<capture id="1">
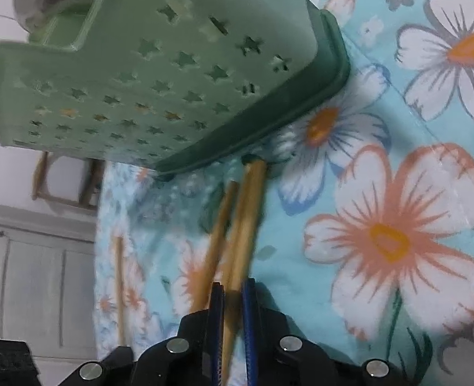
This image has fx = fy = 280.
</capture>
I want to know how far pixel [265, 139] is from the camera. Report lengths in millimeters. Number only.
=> 139
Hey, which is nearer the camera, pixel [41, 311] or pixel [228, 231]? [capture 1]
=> pixel [228, 231]
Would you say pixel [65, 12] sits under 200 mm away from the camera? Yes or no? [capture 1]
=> yes
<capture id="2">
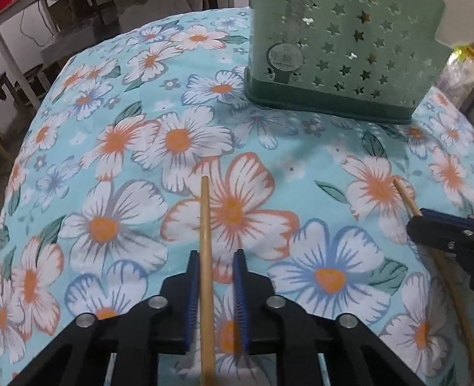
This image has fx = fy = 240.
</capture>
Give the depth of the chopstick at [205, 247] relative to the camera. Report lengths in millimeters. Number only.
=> 118
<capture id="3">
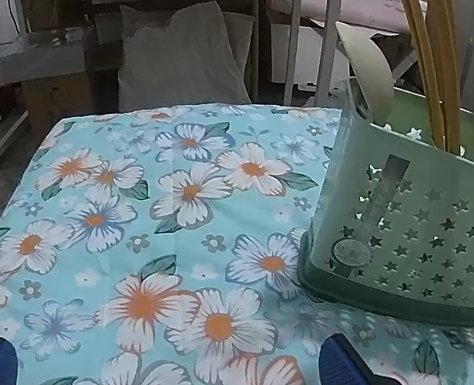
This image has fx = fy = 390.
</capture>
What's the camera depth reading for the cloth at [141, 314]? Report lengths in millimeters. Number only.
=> 232
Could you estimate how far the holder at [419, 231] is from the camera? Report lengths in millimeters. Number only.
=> 213
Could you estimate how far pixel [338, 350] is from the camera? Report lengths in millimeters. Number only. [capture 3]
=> 104
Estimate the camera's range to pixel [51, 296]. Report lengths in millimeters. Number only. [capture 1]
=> 1362
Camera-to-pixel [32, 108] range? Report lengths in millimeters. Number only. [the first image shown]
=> 104
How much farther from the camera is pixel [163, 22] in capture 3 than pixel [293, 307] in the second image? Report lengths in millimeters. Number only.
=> 1280
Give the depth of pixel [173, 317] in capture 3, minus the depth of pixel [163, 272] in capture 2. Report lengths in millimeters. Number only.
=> 117
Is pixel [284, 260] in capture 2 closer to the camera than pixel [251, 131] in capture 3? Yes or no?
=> yes
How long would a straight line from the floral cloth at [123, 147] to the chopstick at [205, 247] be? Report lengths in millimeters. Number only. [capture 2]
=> 95
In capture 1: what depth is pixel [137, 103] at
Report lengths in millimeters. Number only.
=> 119
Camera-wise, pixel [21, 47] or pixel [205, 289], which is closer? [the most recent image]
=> pixel [205, 289]
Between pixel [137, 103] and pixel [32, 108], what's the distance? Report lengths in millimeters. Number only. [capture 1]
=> 53
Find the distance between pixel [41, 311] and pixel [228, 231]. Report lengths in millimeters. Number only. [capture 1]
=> 1761
